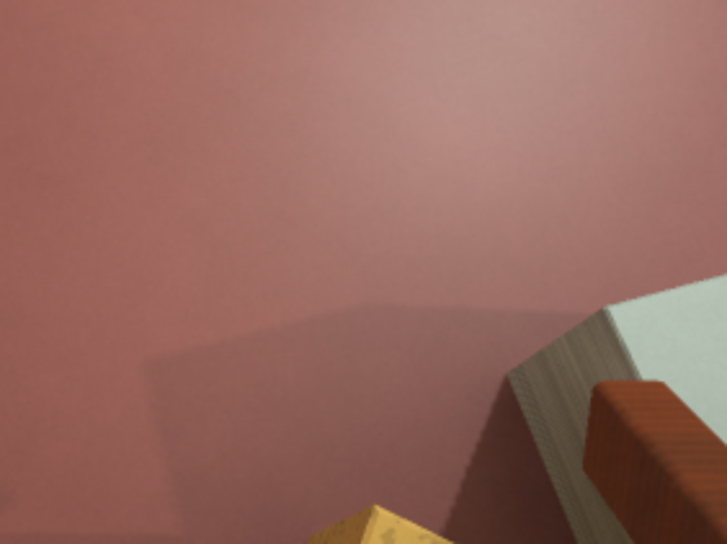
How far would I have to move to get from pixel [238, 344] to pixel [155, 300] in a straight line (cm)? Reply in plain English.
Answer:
Roughly 2.0 cm.
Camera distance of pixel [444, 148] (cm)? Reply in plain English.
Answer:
About 22.0 cm.
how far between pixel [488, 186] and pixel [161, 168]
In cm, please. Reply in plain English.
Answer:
It comes to 7.5 cm.
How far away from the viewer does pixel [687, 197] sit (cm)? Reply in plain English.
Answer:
Close to 22.8 cm.
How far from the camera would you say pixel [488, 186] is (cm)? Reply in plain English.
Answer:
The depth is 21.8 cm.
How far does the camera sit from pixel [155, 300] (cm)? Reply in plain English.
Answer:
Around 19.3 cm.
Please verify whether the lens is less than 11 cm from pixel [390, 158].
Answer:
nope
